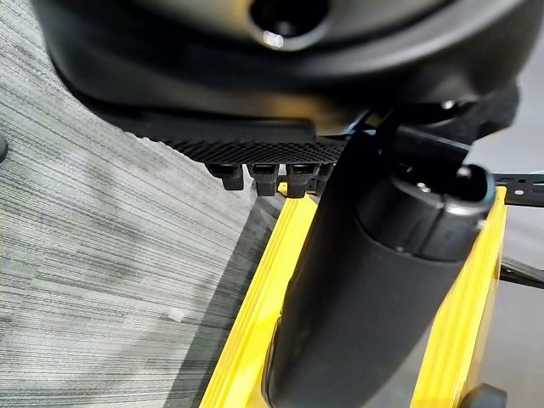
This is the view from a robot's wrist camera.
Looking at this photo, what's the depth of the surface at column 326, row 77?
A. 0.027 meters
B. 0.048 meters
B
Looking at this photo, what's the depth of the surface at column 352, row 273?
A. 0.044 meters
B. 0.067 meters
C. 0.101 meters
B
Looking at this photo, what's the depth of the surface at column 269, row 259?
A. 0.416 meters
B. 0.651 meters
B
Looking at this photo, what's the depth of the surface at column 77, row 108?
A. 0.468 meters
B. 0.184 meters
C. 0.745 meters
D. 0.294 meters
A
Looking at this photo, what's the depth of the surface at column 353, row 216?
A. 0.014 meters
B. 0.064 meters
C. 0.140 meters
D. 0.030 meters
B
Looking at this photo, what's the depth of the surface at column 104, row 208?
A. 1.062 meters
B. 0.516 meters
B
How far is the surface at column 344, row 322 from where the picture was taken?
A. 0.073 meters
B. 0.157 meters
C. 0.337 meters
A
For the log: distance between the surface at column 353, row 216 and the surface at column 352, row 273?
0.015 meters
